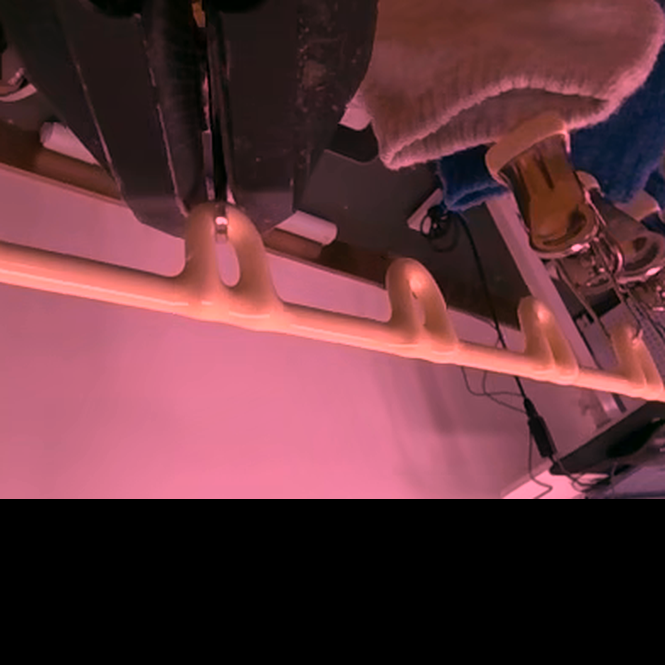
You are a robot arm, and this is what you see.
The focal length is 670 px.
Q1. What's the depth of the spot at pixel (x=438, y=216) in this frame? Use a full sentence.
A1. The distance from the camera to the spot at pixel (x=438, y=216) is 135.4 centimetres.

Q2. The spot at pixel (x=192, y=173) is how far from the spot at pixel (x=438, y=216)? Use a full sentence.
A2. The Euclidean distance from the spot at pixel (x=438, y=216) to the spot at pixel (x=192, y=173) measures 129.4 centimetres.

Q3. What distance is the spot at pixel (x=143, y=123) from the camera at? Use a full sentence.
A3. The range from the camera to the spot at pixel (x=143, y=123) is 6.9 centimetres.

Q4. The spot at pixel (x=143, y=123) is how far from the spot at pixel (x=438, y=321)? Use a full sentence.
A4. The straight-line distance between the spot at pixel (x=438, y=321) and the spot at pixel (x=143, y=123) is 5.7 centimetres.

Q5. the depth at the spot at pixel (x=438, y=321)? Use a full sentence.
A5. Measured from the camera, the spot at pixel (x=438, y=321) is 10.6 centimetres away.

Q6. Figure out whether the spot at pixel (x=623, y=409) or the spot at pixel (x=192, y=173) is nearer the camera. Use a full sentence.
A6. For the spot at pixel (x=192, y=173) versus the spot at pixel (x=623, y=409), closer to the camera is the spot at pixel (x=192, y=173).

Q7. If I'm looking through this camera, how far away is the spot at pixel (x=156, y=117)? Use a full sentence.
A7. The camera sees the spot at pixel (x=156, y=117) at a depth of 6.9 centimetres.

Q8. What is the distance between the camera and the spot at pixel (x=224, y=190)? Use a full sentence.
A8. The spot at pixel (x=224, y=190) lies at roughly 8.3 centimetres from the camera.

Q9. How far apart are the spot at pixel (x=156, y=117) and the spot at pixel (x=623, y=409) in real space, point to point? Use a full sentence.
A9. The real-world distance between the spot at pixel (x=156, y=117) and the spot at pixel (x=623, y=409) is approximately 109.0 centimetres.

